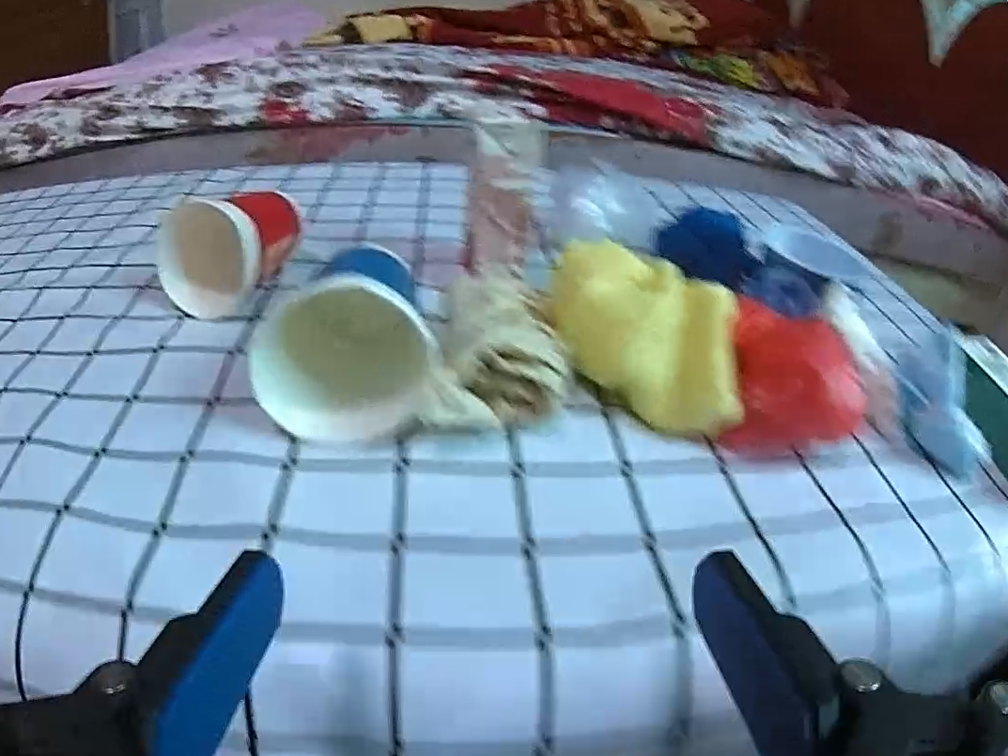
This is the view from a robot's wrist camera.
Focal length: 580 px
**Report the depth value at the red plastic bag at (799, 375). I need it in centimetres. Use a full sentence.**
The red plastic bag at (799, 375) appears at a camera distance of 21.9 cm.

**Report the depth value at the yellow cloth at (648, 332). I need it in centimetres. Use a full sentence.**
The yellow cloth at (648, 332) appears at a camera distance of 23.9 cm.

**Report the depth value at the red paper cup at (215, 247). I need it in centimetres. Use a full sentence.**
The red paper cup at (215, 247) appears at a camera distance of 28.8 cm.

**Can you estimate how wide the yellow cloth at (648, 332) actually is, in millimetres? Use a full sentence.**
The true width of the yellow cloth at (648, 332) is 91 mm.

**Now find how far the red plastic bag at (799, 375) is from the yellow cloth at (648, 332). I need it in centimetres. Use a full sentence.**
From the yellow cloth at (648, 332) to the red plastic bag at (799, 375) it is 7.0 cm.

